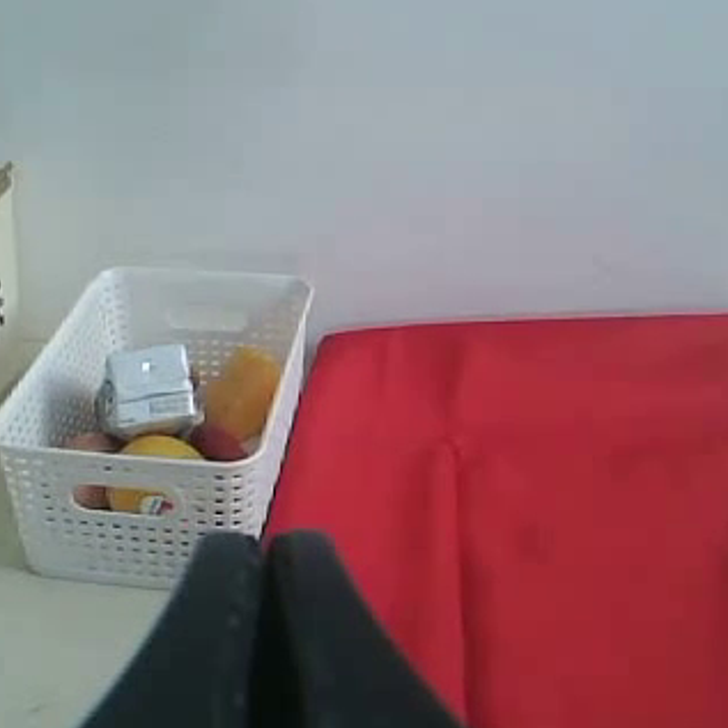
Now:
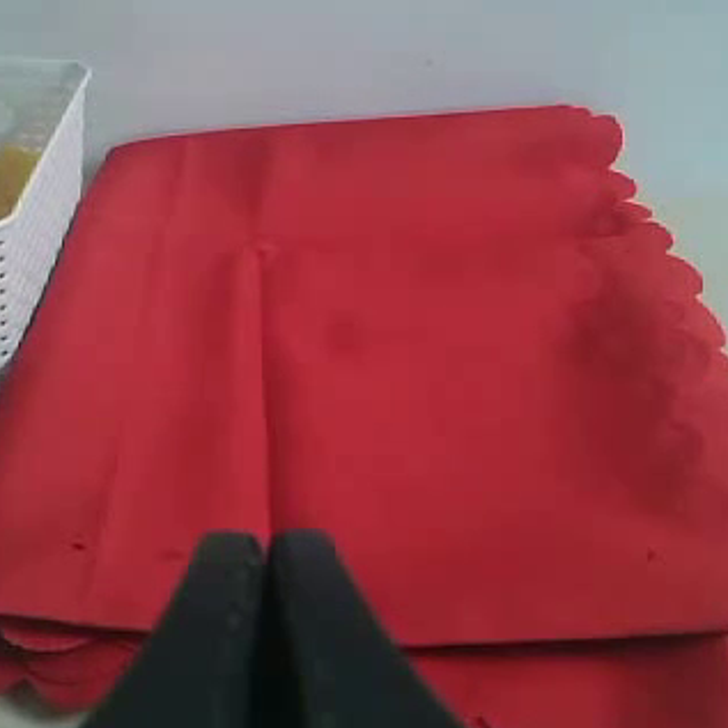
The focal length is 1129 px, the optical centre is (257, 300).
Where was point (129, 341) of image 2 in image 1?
[347, 538]
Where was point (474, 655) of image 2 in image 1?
out of view
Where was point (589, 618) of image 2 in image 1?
out of view
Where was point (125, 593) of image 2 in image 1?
out of view
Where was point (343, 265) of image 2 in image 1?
[529, 464]
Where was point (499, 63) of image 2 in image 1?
[674, 274]
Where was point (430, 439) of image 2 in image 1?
[605, 649]
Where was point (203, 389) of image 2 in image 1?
[409, 589]
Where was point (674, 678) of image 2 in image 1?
out of view
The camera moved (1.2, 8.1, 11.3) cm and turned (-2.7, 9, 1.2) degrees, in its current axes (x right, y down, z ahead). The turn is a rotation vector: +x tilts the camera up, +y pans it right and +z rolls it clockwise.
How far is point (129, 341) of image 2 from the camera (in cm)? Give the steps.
Match in image 1: (347, 538)
Lens distortion: small
With the camera's turn undone = (347, 538) rotated by (2.7, -9, -1.2) degrees = (174, 483)
Parallax in y = 483 - 341 = 142 px
Pixels from centre = 483 - 300 = 183 px
Depth = (focal length × move down - pixels from centre × move ahead) / parallax = (1129 × 8.1 - 183 × 11.3) / 142 = (9144.9 - 2067.9) / 142 = 7077 / 142 = 49.8 cm
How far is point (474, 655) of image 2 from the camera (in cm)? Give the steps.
Match in image 1: out of view, so can't triangulate
Depth ≈ 36.1 cm
